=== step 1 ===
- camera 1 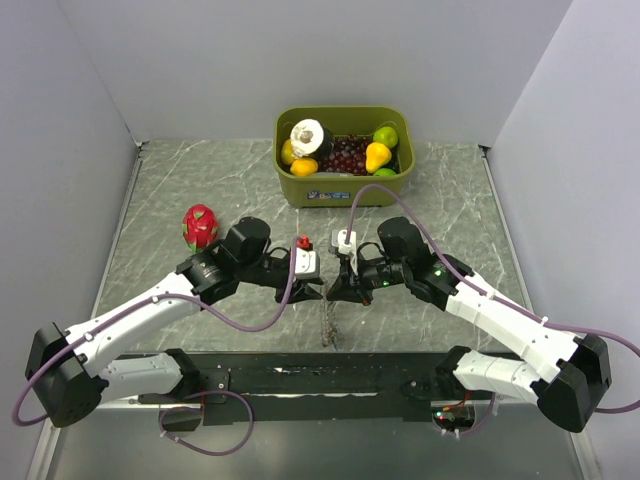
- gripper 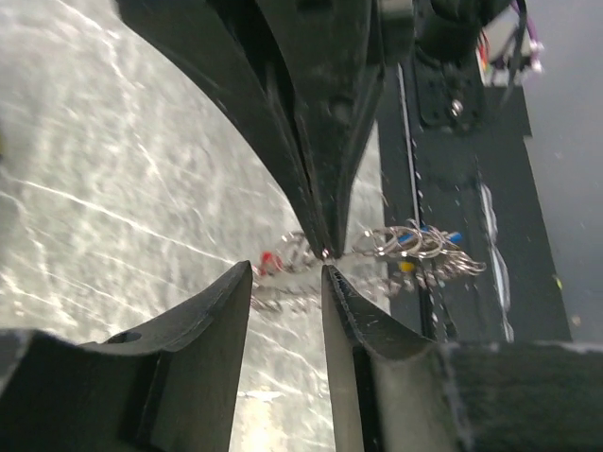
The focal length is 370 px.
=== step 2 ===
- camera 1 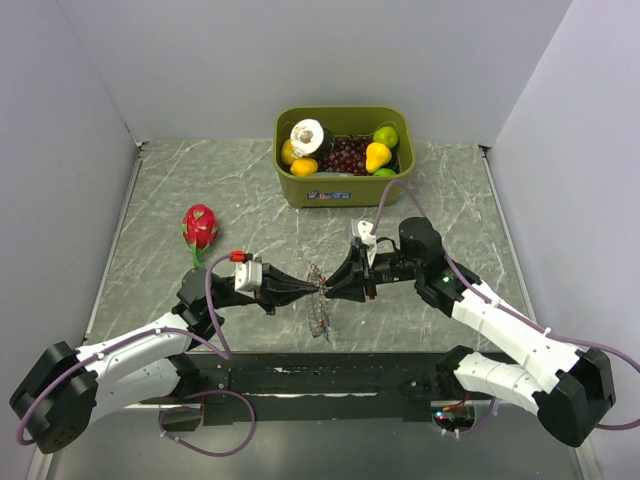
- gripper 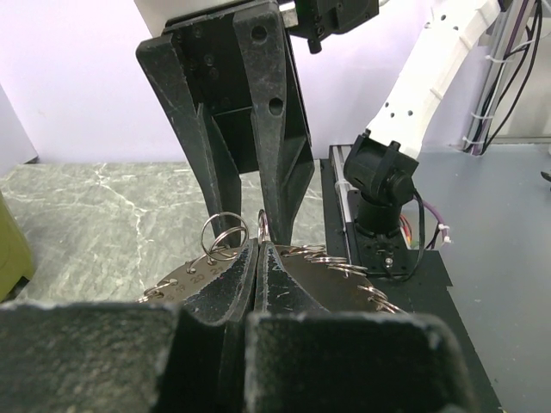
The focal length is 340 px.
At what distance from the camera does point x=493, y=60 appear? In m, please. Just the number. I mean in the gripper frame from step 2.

0.607

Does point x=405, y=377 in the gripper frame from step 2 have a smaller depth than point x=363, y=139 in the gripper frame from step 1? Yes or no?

Yes

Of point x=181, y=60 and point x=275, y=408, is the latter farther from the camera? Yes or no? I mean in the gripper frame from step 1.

Yes

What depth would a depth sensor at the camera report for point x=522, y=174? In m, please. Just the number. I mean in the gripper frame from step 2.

0.633

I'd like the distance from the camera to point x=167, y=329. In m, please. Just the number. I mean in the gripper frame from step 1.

0.082

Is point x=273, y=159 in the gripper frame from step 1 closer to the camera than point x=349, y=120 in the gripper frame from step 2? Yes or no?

Yes

